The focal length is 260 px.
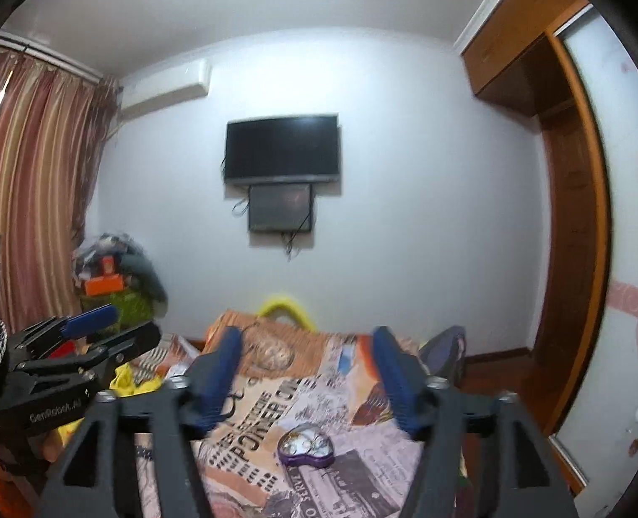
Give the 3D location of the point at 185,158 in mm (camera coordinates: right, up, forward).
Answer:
(-933, 725, 1571)

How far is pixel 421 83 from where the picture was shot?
1440 mm

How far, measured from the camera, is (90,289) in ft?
3.719

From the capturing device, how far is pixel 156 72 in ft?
4.752

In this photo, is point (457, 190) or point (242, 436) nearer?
point (242, 436)

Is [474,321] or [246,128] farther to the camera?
[474,321]

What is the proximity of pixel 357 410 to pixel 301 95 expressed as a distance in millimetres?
1760

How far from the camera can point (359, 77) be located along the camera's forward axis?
1464 millimetres

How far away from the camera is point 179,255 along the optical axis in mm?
1643

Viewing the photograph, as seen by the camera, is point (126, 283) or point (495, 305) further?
point (495, 305)

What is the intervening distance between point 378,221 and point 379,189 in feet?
0.665

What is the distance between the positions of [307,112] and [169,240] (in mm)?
1300

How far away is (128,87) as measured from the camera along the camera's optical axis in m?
1.380

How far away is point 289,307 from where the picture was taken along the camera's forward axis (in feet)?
5.268

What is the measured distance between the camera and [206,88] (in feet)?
4.823

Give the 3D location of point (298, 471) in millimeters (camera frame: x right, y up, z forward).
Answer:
(-29, -362, 331)

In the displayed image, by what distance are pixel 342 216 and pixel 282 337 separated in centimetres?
90.8

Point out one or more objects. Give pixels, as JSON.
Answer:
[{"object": "striped curtain", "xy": [32, 179]}]
